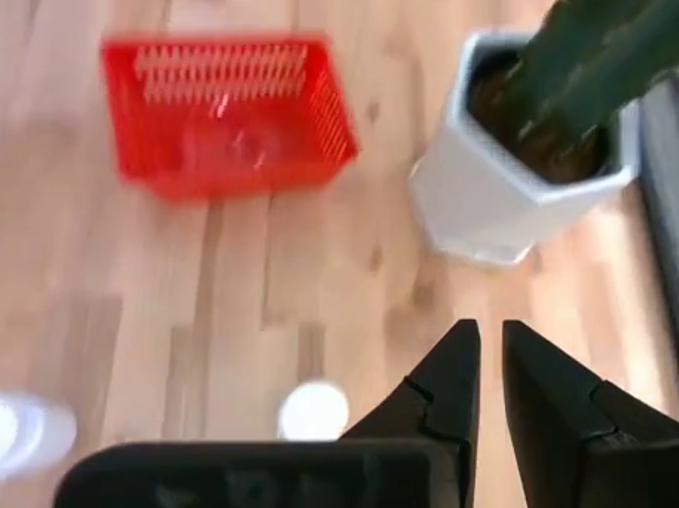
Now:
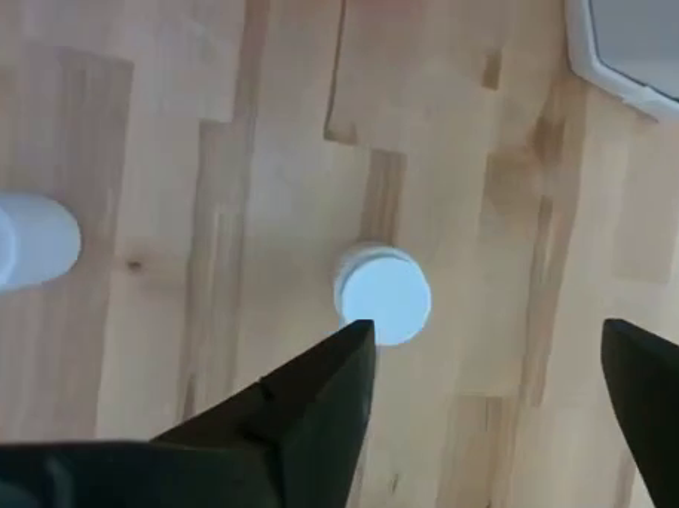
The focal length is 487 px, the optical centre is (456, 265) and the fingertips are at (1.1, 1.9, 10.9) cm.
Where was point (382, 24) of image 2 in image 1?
[297, 240]
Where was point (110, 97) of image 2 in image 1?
[105, 323]
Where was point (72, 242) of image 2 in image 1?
[67, 435]
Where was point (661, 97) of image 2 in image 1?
[495, 251]
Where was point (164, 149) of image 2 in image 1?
[144, 350]
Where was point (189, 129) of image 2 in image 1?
[163, 335]
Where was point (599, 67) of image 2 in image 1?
[450, 240]
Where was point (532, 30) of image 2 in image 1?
[400, 227]
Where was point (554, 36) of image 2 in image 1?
[415, 228]
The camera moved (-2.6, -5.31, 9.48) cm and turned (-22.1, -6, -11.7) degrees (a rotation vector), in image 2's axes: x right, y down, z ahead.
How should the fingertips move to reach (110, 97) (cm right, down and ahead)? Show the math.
Same point in image 1: (105, 323)
Lens distortion: small
Without the rotation = (105, 323) rotated by (22.1, 6, 11.7) degrees = (175, 67)
Shift in x = 175 - 110 = 65 px
Pixels from centre = 175 - 456 = -281 px
Depth = (focal length * move right - pixels from centre * move ahead) / shift = (487 * (-2.6) - (-281) * 9.48) / 65 = (-1266.2 - (-2663.88)) / 65 = 1397.68 / 65 = 21.5 cm
Right of the camera ≈ -15.5 cm
Down from the camera ≈ -7.5 cm
Offset = (right, down, depth) - fingertips = (-15.5, -7.5, 21.5) - (1.1, 1.9, 10.9) = (-16.6, -9.4, 10.6) cm
Between the fingers? no
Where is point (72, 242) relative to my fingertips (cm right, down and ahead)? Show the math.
Same point in image 1: (67, 435)
Lens distortion: small
Without the rotation = (67, 435) rotated by (22.1, 6, 11.7) degrees = (148, 168)
Shift in x = 148 - 72 = 76 px
Pixels from centre = 148 - 456 = -308 px
Depth = (focal length * move right - pixels from centre * move ahead) / shift = (487 * (-2.6) - (-308) * 9.48) / 76 = (-1266.2 - (-2919.84)) / 76 = 1653.64 / 76 = 21.8 cm
Right of the camera ≈ -17.5 cm
Down from the camera ≈ -1.0 cm
Offset = (right, down, depth) - fingertips = (-17.5, -1.0, 21.8) - (1.1, 1.9, 10.9) = (-18.6, -2.9, 10.9) cm
Between the fingers? no
